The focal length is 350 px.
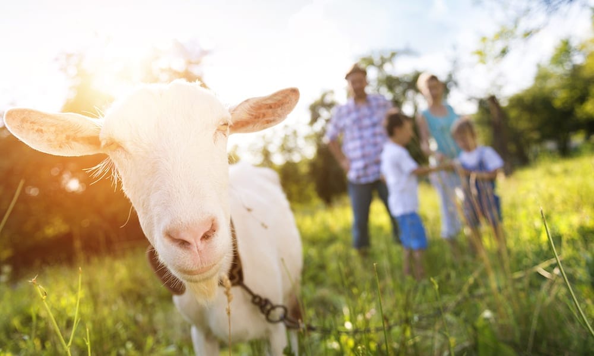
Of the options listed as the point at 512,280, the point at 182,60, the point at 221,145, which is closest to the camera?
the point at 221,145

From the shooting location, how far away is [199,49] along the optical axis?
3027 mm

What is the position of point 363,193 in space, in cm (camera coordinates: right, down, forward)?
(84, 20, 441)

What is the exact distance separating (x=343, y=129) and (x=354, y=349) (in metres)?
3.39

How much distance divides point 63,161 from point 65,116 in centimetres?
971

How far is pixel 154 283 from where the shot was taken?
480 cm

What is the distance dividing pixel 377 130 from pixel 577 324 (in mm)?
2859

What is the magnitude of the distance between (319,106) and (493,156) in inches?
471

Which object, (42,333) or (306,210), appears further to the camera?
(306,210)

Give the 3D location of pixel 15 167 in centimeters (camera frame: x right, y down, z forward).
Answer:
(-750, -27, 920)

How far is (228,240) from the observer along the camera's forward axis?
128 cm

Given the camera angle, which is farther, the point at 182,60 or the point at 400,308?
the point at 182,60

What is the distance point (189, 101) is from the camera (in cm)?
150

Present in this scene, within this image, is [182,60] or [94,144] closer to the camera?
[94,144]

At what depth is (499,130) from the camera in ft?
48.6

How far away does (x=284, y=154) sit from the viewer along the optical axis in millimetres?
19906

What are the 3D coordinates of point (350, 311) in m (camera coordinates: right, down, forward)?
(0.24, 0.61, 1.59)

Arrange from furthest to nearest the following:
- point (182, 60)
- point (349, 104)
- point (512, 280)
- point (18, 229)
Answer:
point (18, 229), point (349, 104), point (182, 60), point (512, 280)

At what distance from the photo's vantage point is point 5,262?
35.0 ft

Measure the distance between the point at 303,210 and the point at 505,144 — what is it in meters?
9.58

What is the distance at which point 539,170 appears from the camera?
8.87 m

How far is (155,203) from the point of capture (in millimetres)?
1246

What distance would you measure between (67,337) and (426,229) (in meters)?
3.95
